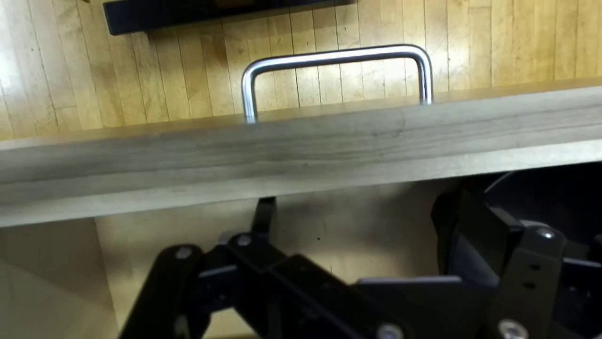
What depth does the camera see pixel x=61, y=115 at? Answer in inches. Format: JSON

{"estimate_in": 35.2}

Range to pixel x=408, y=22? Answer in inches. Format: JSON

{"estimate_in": 34.8}

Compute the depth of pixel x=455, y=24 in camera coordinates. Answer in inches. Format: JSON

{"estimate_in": 34.9}

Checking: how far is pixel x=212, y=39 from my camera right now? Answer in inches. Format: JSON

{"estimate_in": 34.4}

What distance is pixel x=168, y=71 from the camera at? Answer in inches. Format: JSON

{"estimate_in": 34.8}

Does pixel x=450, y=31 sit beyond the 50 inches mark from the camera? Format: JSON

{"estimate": false}

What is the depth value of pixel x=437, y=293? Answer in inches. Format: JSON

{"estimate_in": 3.5}

